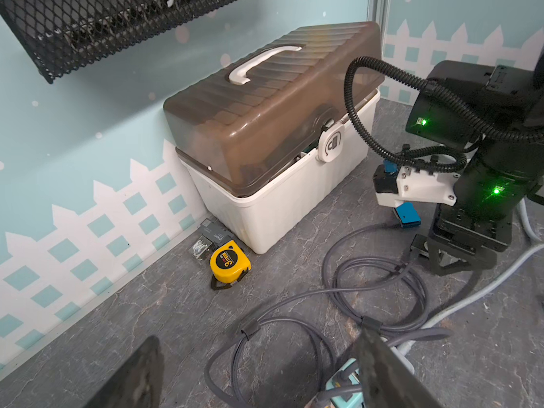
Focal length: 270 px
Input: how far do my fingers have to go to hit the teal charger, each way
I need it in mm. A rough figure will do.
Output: right 83 millimetres, down 182 millimetres, forward 78 millimetres
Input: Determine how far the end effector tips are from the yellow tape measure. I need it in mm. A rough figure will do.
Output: 322 millimetres
